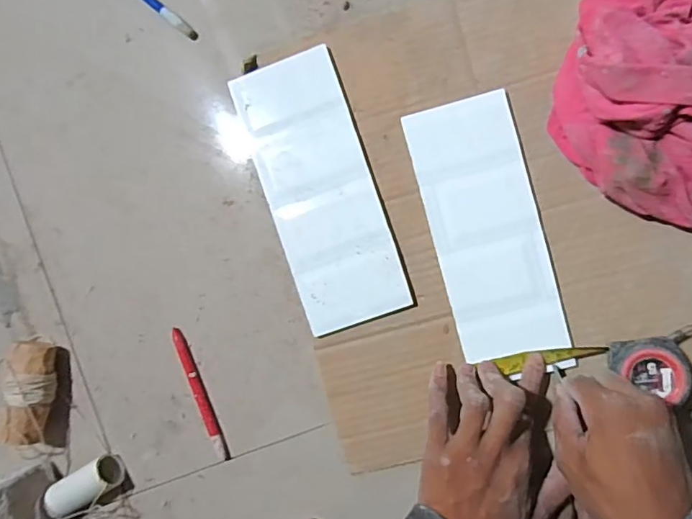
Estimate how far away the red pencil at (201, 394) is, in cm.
49.7
